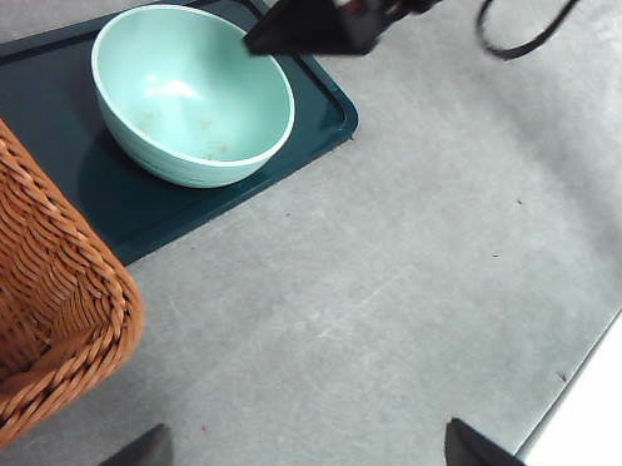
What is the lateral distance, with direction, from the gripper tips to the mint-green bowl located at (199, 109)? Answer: left: 79 mm
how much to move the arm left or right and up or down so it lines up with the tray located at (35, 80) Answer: left: 175 mm and up: 75 mm
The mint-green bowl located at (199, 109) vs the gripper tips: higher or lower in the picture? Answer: higher
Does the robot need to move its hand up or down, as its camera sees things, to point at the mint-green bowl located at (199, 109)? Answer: up
